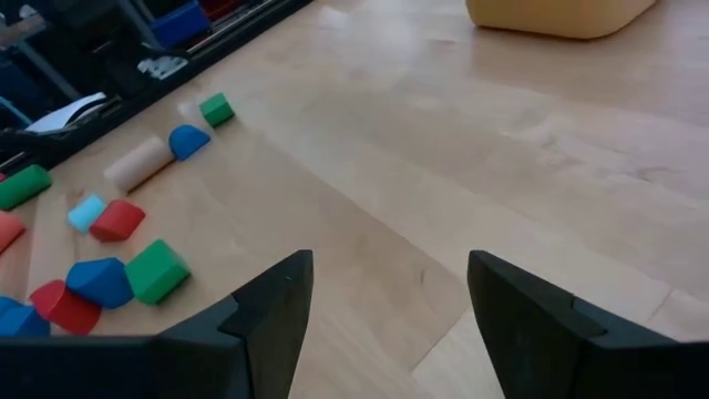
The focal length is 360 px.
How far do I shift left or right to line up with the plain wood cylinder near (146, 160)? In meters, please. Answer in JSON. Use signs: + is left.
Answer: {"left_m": 0.218}
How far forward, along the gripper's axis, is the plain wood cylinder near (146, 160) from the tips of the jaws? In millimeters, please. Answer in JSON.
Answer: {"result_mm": 250}
